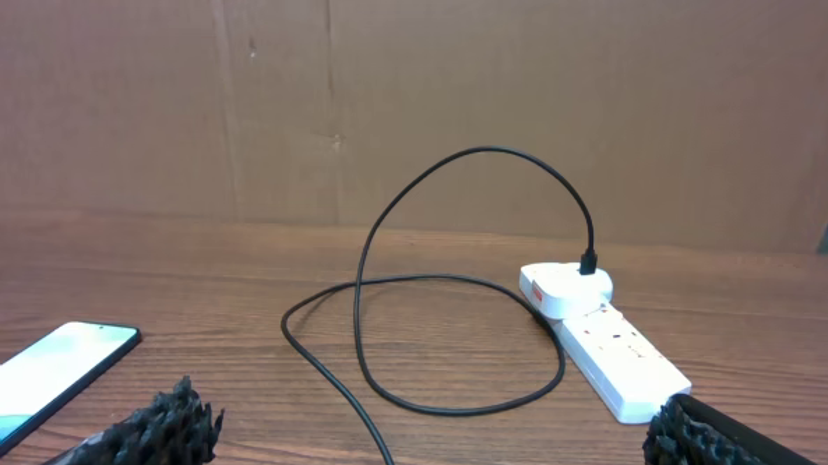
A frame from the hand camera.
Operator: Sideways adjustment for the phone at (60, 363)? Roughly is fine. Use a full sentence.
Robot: Measured left/right from the fingertips, the phone at (60, 363) sits 30 centimeters to the left.
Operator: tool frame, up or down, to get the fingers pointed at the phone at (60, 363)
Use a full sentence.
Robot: In the gripper's frame, the vertical direction toward the phone at (60, 363) is down.
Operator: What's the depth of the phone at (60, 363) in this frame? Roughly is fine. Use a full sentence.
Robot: Looking through the camera, the phone at (60, 363) is about 35 centimeters away.
